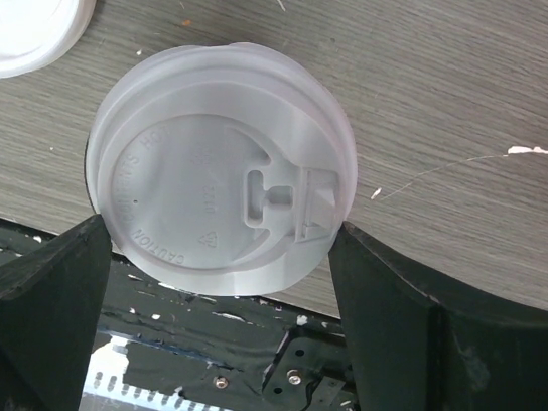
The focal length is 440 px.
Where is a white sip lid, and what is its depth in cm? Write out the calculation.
Position in the image: (223, 169)
Opposite edges: (86, 169), (356, 169)
Size in pixels = 356 - 86 = 270 px
Physical size ≈ 8.4 cm
Depth = focal length × physical size / size in pixels = 440 × 8.4 / 270 = 13.7 cm
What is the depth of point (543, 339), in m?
0.049
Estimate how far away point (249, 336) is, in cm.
30.9
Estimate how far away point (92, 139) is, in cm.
13.8
